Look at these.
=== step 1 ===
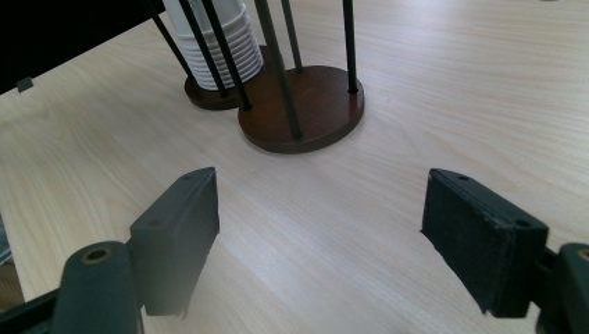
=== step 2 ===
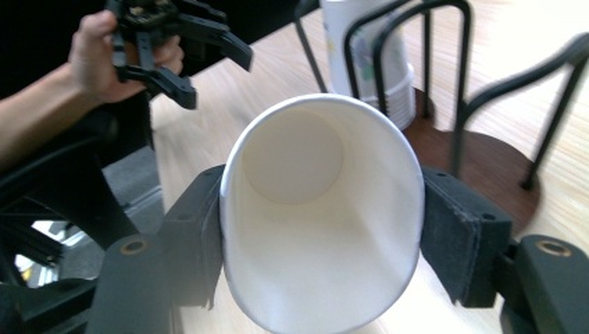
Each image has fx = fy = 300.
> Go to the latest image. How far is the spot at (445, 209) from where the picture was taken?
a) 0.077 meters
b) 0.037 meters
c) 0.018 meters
a
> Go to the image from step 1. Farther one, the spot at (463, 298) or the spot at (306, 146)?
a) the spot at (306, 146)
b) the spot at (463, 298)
a
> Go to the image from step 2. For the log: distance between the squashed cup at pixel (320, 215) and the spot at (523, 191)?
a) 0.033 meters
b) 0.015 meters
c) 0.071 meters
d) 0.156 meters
d
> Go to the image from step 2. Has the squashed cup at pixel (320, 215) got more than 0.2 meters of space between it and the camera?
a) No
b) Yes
a
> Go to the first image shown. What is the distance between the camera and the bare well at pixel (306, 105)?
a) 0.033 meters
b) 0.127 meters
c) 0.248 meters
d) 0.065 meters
c
